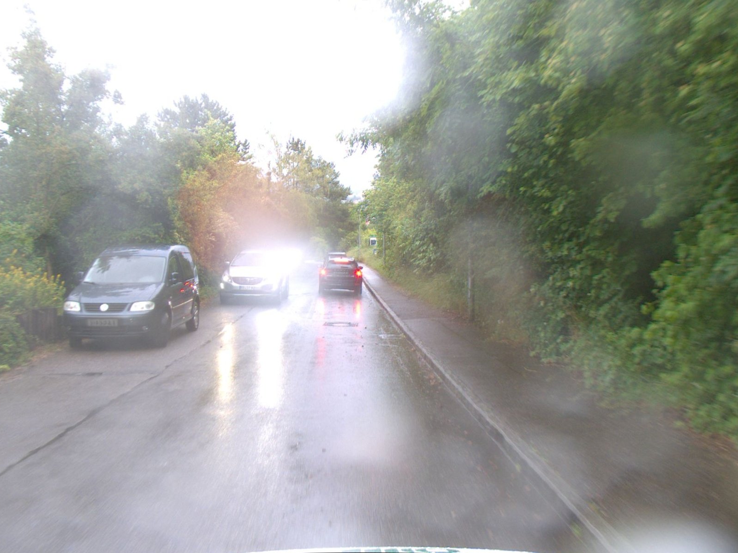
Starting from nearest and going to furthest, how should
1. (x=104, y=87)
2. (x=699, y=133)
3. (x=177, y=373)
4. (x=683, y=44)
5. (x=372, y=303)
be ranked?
(x=683, y=44) < (x=699, y=133) < (x=177, y=373) < (x=104, y=87) < (x=372, y=303)

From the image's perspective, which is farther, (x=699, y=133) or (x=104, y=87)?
(x=104, y=87)

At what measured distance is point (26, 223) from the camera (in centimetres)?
1627

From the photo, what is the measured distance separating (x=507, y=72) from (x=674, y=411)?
369 cm

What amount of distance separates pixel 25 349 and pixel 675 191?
9.71m

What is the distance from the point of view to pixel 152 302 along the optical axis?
13003 millimetres

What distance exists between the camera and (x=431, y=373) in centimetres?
1038

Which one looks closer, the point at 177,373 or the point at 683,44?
the point at 683,44

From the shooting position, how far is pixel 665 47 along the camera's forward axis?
5.55 metres

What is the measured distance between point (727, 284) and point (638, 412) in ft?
4.82

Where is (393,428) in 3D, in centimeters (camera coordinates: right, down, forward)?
(22, 133, 680)

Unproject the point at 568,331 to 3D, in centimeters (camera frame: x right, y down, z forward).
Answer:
(279, 73, 1048)

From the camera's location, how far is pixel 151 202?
16.6 metres

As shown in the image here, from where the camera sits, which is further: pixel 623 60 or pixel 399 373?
pixel 399 373

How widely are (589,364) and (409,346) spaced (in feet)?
17.8

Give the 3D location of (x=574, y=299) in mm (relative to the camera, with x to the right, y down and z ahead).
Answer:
(2873, 311, 10443)

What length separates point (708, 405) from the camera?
6210 millimetres

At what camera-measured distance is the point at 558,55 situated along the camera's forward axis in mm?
6482

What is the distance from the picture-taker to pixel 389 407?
794 centimetres

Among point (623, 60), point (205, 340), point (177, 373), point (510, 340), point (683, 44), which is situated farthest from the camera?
point (205, 340)

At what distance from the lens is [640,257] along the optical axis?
9092mm

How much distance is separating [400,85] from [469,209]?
4189 millimetres

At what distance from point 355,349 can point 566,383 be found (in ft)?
16.4
